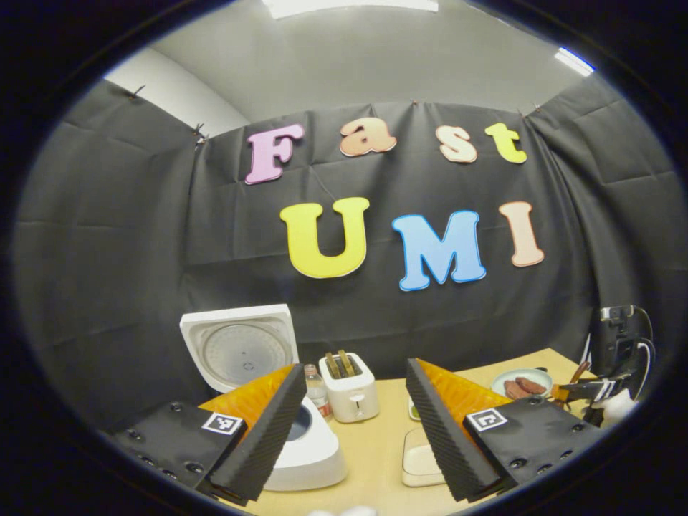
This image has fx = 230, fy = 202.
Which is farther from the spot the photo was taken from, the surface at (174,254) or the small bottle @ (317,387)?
surface at (174,254)
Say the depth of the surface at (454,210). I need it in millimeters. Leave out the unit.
803
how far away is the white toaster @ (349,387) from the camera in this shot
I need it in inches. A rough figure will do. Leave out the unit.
19
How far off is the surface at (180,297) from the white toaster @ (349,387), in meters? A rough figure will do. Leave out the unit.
0.81
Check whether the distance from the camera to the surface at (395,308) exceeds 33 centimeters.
Yes.
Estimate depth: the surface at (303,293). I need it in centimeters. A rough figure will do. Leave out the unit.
85
